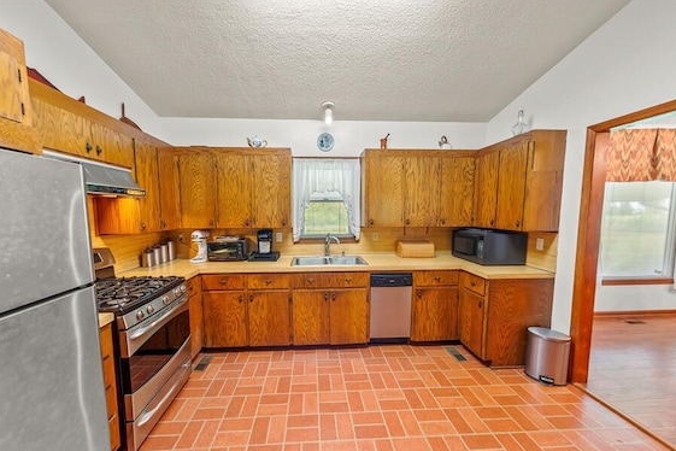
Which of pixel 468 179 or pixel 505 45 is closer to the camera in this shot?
pixel 505 45

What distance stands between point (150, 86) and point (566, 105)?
396 centimetres

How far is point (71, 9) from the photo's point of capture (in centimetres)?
188

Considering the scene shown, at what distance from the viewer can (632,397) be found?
7.64 feet

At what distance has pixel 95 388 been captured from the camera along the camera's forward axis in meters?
1.03

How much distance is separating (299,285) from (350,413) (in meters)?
1.26

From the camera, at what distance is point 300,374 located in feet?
8.29

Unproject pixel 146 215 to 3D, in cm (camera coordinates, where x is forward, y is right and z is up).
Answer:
(253, -181, 9)

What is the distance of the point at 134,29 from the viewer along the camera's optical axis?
211cm

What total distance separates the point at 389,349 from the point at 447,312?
76cm

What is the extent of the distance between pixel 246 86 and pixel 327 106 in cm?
89

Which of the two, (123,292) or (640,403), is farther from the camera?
(640,403)

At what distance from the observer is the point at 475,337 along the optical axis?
9.34 feet

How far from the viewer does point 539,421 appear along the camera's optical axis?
2.03 metres

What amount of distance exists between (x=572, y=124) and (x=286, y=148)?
2726 millimetres

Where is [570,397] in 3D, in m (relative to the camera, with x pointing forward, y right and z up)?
(2.32, 1.90, -1.41)

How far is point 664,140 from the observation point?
141 inches

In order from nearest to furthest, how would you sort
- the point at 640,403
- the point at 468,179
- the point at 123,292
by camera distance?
the point at 123,292, the point at 640,403, the point at 468,179

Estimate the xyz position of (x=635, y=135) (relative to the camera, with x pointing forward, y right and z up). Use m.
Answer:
(3.60, 3.61, 1.08)

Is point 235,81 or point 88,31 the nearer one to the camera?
point 88,31

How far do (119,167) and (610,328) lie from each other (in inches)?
227

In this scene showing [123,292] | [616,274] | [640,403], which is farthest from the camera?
[616,274]

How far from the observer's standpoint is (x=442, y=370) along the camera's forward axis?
2.64 m
